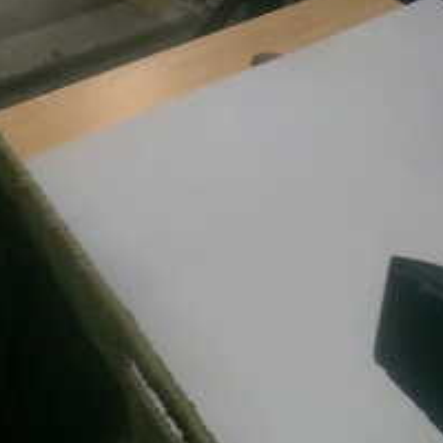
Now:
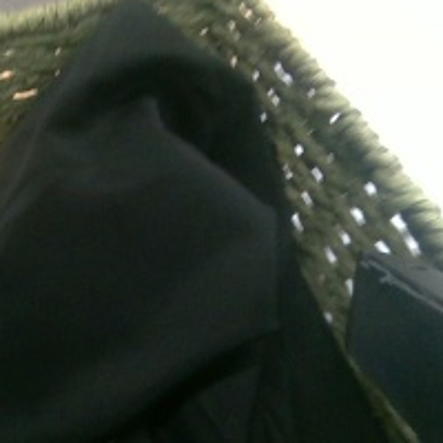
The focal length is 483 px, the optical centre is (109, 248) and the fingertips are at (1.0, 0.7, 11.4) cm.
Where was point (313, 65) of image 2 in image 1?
[19, 164]
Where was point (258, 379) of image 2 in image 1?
[14, 331]
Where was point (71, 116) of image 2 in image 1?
out of view
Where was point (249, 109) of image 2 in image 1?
out of view
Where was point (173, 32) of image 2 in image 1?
out of view
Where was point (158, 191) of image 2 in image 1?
out of view
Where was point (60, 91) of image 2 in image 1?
out of view
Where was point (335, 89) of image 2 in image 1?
[27, 175]
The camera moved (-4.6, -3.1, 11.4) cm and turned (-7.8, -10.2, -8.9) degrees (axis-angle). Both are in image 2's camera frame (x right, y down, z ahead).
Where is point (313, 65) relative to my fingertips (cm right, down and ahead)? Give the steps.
In image 1: (19, 164)
Lens distortion: small
With the camera's turn undone = (19, 164) rotated by (7.8, 10.2, 8.9) degrees = (124, 89)
Parallax in x = 124 - 313 = -189 px
Pixels from centre = 124 - 109 = 15 px
Depth = (focal length · move right - pixels from centre · move ahead) / parallax = (483 · (-4.6) - 15 · 11.4) / (-189) = (-2221.8 - 171) / (-189) = -2392.8 / (-189) = 12.7 cm
Right of the camera = (x - centre x) · depth / focal length = (313 - 109) · 12.7 / 483 = 5.4 cm
Down from the camera = (y - centre y) · depth / focal length = (65 - 248) · 12.7 / 483 = -4.8 cm
From the fingertips = (right, down, depth) - fingertips = (5.4, -4.8, 12.7) - (1.0, 0.7, 11.4) = (4.4, -5.5, 1.3) cm
Would the fingertips close on that exact spot? no
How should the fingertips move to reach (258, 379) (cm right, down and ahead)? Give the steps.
In image 1: (14, 331)
Lens distortion: small
With the camera's turn undone = (14, 331) rotated by (7.8, 10.2, 8.9) degrees = (95, 255)
Parallax in x = 95 - 258 = -163 px
Pixels from centre = 95 - 109 = -14 px
Depth = (focal length · move right - pixels from centre · move ahead) / parallax = (483 · (-4.6) - (-14) · 11.4) / (-163) = (-2221.8 - (-159.6)) / (-163) = -2062.2 / (-163) = 12.7 cm
Right of the camera = (x - centre x) · depth / focal length = (258 - 109) · 12.7 / 483 = 3.9 cm
Down from the camera = (y - centre y) · depth / focal length = (379 - 248) · 12.7 / 483 = 3.4 cm
From the fingertips = (right, down, depth) - fingertips = (3.9, 3.4, 12.7) - (1.0, 0.7, 11.4) = (2.9, 2.7, 1.3) cm
Would the fingertips close on that exact spot? no
